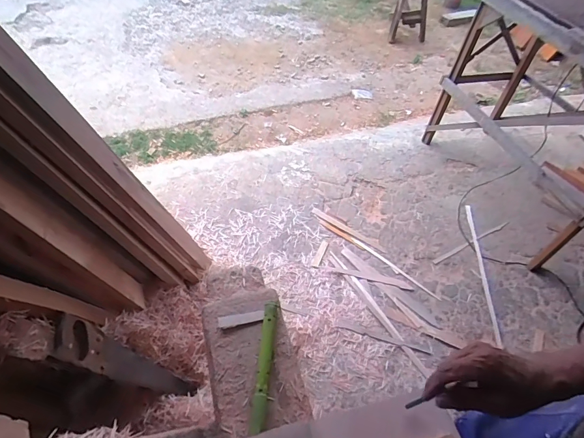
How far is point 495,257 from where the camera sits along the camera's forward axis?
159.9 centimetres

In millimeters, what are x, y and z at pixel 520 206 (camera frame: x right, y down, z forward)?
(1133, -63, 1816)

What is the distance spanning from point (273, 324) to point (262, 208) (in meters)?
1.094

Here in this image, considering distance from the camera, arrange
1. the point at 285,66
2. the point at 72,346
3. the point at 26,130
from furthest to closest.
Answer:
the point at 285,66
the point at 72,346
the point at 26,130

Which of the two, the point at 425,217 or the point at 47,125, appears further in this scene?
the point at 425,217

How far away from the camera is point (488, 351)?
42.0 cm

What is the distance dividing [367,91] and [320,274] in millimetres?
1571

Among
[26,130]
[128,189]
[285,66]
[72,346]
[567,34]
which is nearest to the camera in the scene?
[26,130]

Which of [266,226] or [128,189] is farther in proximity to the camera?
[266,226]

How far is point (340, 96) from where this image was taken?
2.422m

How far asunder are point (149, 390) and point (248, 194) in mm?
941

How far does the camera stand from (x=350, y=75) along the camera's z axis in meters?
2.667

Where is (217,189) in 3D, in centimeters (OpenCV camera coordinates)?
(-35.3, -13.7, 173.3)

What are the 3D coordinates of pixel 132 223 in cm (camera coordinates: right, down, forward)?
(-43.0, 1.1, 98.7)

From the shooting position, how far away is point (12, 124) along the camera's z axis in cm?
66.7

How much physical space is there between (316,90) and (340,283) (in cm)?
148.3

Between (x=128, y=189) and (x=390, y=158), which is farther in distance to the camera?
(x=390, y=158)

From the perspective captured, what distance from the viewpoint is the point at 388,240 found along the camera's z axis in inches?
64.02

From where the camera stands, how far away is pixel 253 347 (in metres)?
0.603

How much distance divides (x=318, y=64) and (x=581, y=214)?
203.3 centimetres

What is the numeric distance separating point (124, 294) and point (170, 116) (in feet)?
4.792

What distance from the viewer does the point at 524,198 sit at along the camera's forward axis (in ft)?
5.966

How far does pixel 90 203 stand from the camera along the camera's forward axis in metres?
0.858
